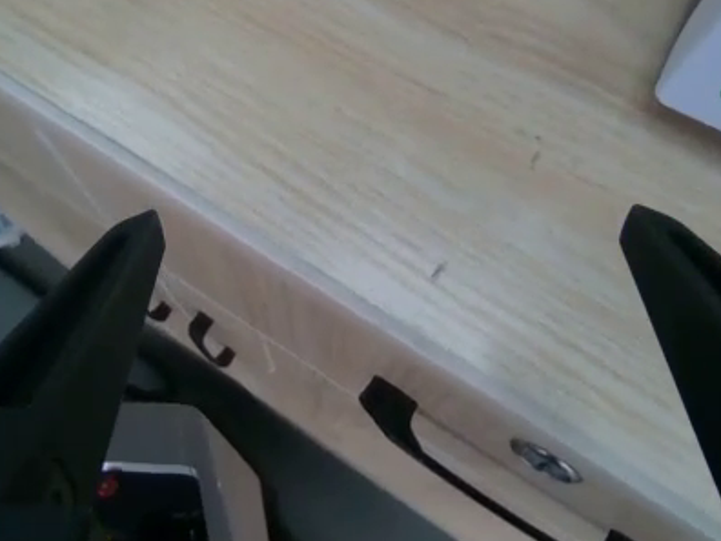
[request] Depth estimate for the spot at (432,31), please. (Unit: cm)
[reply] That's 21.5cm.
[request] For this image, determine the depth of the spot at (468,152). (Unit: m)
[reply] The spot at (468,152) sits about 0.200m away.
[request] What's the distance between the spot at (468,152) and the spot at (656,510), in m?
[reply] The distance is about 0.124m.
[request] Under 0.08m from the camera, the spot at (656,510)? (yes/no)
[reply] No
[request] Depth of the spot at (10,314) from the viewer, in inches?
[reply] I'd say 39.5in.
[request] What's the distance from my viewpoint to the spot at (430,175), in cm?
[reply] It's 19.5cm away.
